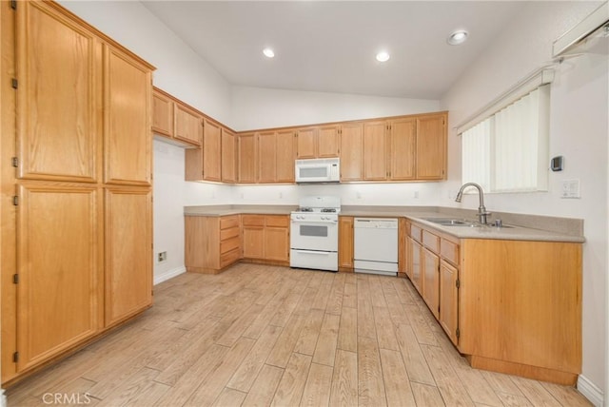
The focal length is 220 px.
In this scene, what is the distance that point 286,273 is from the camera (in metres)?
3.42

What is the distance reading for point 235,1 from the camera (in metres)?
2.23

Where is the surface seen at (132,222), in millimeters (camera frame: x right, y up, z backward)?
(-1512, -172, -1944)

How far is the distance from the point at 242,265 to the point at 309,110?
3024 mm

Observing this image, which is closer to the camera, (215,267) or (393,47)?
(393,47)

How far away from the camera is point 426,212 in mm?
3633

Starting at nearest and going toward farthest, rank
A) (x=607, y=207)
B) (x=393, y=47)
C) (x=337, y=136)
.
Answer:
(x=607, y=207) < (x=393, y=47) < (x=337, y=136)

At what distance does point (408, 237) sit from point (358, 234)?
0.70m

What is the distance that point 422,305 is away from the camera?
2.38 m

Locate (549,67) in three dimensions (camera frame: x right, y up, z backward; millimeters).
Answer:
(1679, 936, -1514)

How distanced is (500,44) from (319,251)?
309 centimetres

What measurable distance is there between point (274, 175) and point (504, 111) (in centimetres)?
314

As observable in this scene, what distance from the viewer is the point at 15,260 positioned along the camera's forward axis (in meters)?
1.26

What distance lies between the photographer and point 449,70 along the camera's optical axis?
273 cm

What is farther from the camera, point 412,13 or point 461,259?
point 412,13

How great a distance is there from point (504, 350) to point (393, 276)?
1829mm

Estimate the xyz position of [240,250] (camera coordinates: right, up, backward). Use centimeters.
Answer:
(-112, -82, -386)

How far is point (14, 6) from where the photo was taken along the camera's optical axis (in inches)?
48.9

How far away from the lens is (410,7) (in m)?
1.89

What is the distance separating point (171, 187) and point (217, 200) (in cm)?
103

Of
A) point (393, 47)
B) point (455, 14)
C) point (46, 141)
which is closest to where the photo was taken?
point (46, 141)

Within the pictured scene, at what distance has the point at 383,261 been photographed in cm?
327

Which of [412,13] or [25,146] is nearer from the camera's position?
[25,146]
